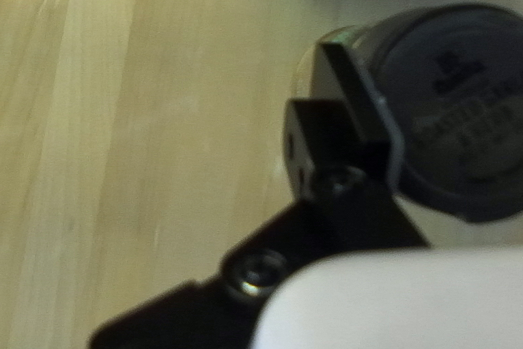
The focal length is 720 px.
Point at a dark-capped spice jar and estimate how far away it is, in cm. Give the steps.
Position in the image: (475, 102)
Endpoints: (447, 5), (517, 212)
Apparent size = √((517 - 447)² + (212 - 5)²) = 219 px
Physical size ≈ 4.3 cm
Distance from the camera = focal length × physical size / apparent size = 720 × 4.3 / 219 = 14.1 cm
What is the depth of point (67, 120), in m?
0.31
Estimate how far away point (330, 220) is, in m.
0.12
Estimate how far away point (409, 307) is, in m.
0.08
